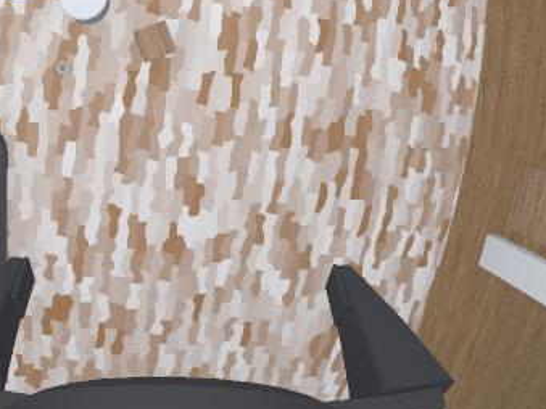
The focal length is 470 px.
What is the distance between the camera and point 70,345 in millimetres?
390

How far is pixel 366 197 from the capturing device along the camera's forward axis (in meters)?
0.429

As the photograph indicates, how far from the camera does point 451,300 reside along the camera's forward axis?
1513mm

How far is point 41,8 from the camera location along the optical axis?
30.4 cm

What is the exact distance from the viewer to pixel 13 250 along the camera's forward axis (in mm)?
351

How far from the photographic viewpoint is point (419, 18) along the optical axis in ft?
1.302

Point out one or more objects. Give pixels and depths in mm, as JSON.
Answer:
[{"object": "cube", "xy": [155, 41], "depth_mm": 315}]

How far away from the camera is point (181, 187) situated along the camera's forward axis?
37.7 cm

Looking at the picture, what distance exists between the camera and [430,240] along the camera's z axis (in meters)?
0.466
